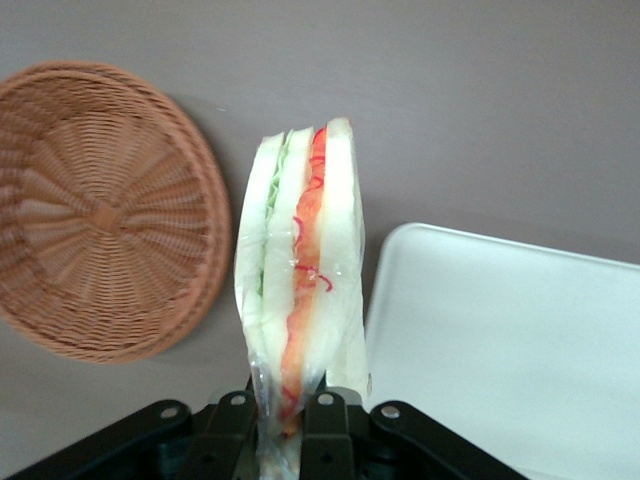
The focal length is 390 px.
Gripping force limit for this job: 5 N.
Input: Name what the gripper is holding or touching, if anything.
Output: A wrapped sandwich
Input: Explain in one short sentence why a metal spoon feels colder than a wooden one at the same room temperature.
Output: Metal conducts heat away from your hand faster than wood does.
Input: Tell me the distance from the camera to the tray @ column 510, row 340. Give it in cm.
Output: 40.0 cm.
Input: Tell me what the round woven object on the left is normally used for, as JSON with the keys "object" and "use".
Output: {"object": "wicker basket", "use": "holding or serving items such as bread or fruit"}
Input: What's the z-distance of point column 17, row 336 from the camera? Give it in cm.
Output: 46.5 cm.
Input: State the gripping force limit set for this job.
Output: The gripping force limit for this job is 5 N.
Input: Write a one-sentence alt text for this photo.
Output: A black gripper holds a wrapped sandwich between a round woven basket and a white tray on a grey surface.
